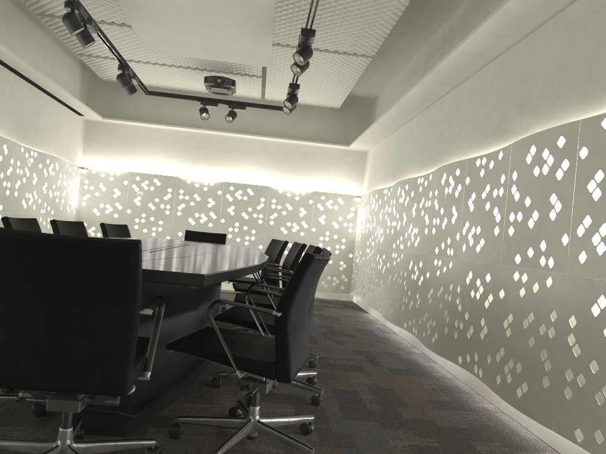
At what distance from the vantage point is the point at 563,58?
250 cm

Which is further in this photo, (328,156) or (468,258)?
(328,156)

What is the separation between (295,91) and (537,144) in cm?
240

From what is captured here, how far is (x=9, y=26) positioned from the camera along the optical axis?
4.62m

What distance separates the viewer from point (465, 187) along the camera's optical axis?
11.0ft

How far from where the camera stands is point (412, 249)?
4.30 m

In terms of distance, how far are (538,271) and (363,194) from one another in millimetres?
4679

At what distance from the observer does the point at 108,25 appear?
4645mm

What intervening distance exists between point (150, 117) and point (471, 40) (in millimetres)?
4862

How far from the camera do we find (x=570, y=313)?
2.13m

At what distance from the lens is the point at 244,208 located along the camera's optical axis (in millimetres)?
6805

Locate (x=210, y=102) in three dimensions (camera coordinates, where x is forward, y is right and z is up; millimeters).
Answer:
(5259, -928, 1248)

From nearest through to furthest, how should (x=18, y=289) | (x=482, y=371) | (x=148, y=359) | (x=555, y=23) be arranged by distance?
(x=18, y=289) < (x=148, y=359) < (x=555, y=23) < (x=482, y=371)

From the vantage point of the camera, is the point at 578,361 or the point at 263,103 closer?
the point at 578,361

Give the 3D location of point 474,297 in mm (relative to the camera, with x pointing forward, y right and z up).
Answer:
(3035, 994, -406)

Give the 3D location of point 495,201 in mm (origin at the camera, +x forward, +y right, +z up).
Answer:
(2920, 1069, 143)

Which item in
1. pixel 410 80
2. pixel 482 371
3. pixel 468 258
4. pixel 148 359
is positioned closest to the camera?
pixel 148 359

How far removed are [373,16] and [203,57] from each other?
4.48 ft

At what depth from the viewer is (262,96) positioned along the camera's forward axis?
698 centimetres

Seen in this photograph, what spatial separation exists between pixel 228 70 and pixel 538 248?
13.4 feet

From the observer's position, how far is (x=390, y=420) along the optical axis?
7.98 ft

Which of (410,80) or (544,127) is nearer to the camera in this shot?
(544,127)

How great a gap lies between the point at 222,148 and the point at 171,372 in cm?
492
